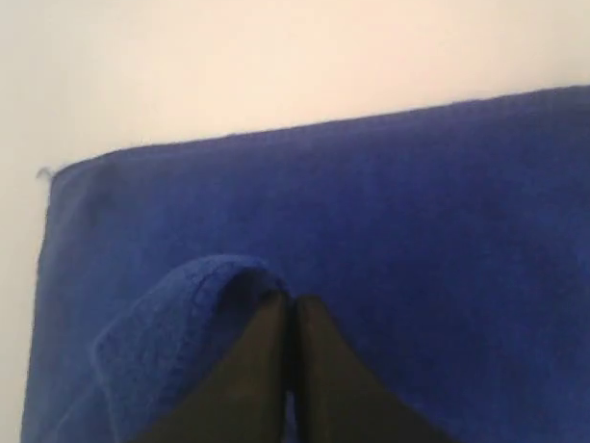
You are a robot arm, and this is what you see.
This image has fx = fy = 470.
the spot at pixel (43, 143) compared to the spot at pixel (373, 398), nearer: the spot at pixel (373, 398)
depth at the spot at pixel (50, 282): 24.9 centimetres
camera depth of the spot at pixel (586, 28): 16.5 centimetres
sensor-to-spot at pixel (243, 346) distance: 9.0 centimetres
